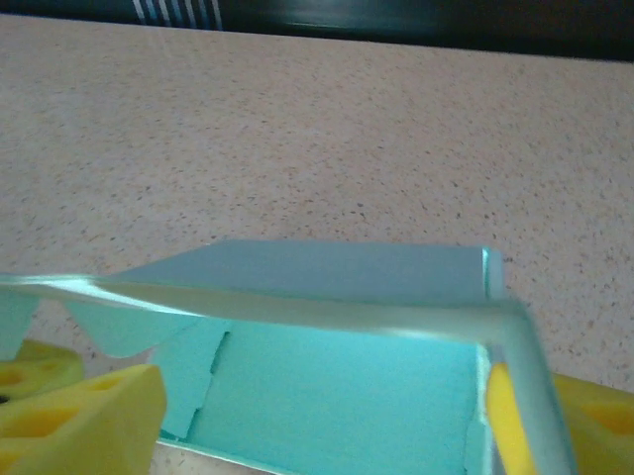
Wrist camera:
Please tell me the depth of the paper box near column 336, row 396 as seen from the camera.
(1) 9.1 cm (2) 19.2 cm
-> 2
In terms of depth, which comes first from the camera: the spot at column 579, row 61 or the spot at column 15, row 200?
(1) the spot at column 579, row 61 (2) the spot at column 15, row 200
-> 2
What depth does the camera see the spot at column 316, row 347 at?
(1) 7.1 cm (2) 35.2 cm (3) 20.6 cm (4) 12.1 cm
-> 3
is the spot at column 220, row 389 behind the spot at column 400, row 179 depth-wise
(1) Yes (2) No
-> 2
